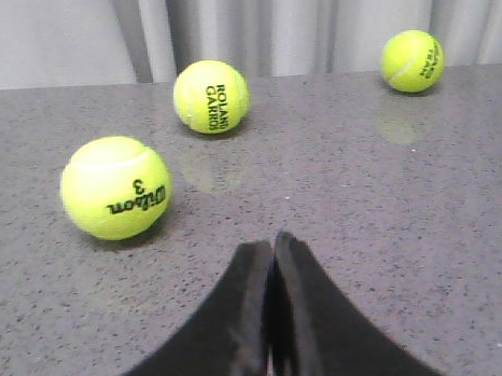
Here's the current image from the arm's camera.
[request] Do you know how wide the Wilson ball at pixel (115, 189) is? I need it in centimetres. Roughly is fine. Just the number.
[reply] 7
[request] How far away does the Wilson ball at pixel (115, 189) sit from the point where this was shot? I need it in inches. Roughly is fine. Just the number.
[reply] 12
